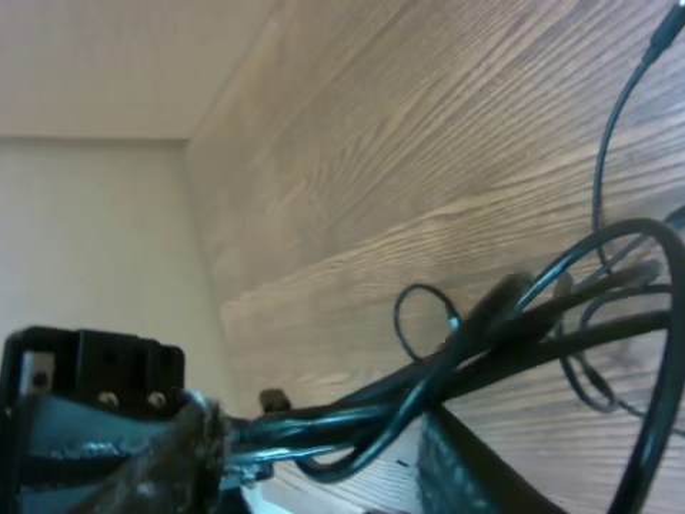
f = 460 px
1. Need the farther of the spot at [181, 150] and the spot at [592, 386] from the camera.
spot at [181, 150]
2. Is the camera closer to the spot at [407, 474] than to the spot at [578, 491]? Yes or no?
No
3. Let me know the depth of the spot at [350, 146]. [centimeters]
58.1
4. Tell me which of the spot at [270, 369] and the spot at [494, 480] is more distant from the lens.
spot at [270, 369]
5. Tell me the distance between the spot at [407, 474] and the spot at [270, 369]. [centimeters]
35.9
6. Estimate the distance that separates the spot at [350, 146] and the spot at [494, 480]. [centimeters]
54.4
